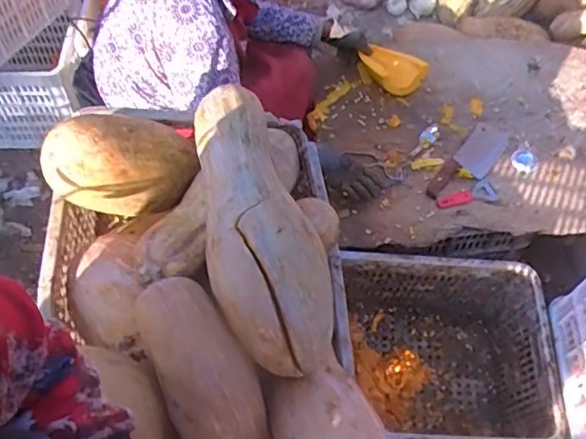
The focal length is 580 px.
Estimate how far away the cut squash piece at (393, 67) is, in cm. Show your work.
Opposite edges: (357, 53), (427, 73)
Physical size ≈ 17.8 cm
Size in the image = sqrt((427 - 357)^2 + (73 - 53)^2) = 73 px
Distance = focal length * physical size / size in the image = 580 * 17.8 / 73 = 141.4 cm
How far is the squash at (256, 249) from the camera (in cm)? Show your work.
Opposite edges: (234, 84), (288, 377)
Physical size ≈ 35.8 cm
Size in the image = sqrt((288 - 234)^2 + (377 - 84)^2) = 298 px
Distance = focal length * physical size / size in the image = 580 * 35.8 / 298 = 69.7 cm
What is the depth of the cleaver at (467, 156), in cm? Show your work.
Opposite edges: (495, 127), (434, 199)
Physical size ≈ 21.2 cm
Size in the image = sqrt((495 - 434)^2 + (199 - 127)^2) = 94 px
Distance = focal length * physical size / size in the image = 580 * 21.2 / 94 = 130.8 cm
